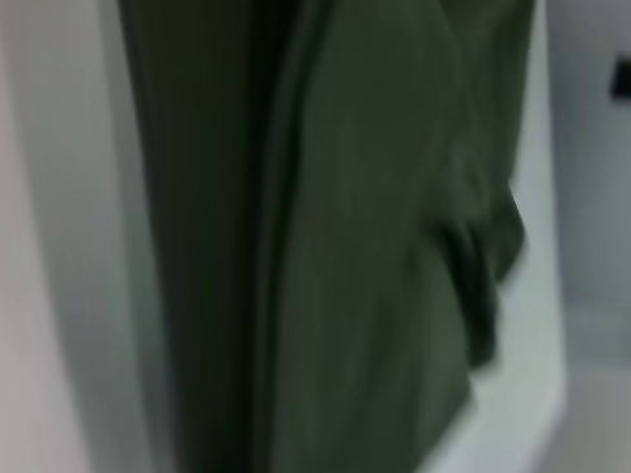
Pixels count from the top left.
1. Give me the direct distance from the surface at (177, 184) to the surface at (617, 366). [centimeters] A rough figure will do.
roughly 180cm
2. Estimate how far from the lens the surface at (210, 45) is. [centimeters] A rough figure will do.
roughly 21cm
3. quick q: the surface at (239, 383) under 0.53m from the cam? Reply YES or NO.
YES
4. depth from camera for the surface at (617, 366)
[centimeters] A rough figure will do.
roughly 183cm
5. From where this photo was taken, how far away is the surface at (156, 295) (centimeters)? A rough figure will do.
roughly 21cm
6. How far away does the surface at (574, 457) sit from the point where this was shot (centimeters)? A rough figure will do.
roughly 255cm
